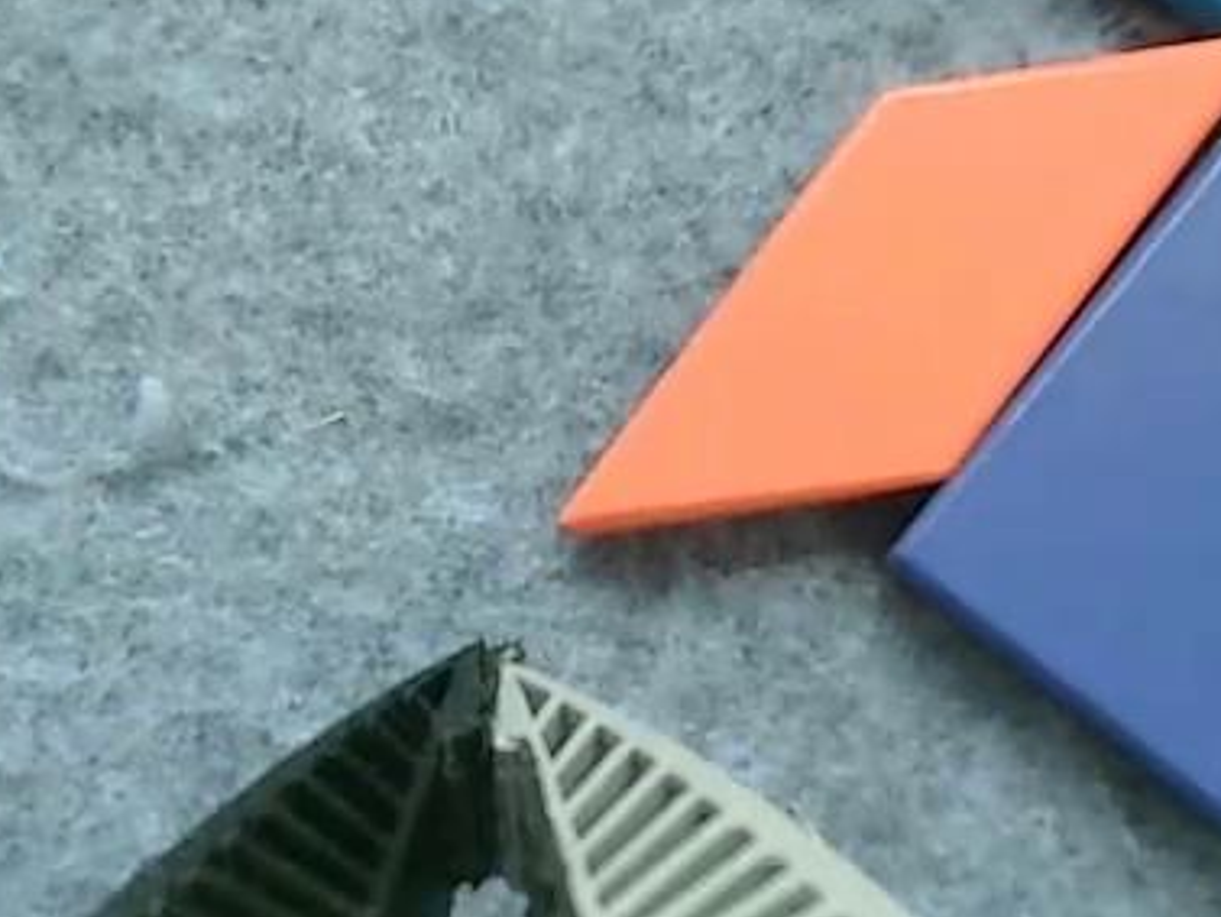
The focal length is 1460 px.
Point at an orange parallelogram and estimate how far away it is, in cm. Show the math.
Position in the image: (918, 290)
Endpoints: (800, 195), (1029, 371)
Span in the image = √((1029 − 800)² + (371 − 195)²) = 289 px
True span ≈ 2.5 cm
Depth = focal length × true span / span in the image = 1460 × 2.5 / 289 = 12.6 cm
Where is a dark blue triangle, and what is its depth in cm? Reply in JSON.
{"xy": [1161, 526], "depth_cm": 12.2}
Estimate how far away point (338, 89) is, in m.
0.143
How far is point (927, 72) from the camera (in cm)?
13.7
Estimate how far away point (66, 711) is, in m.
0.141
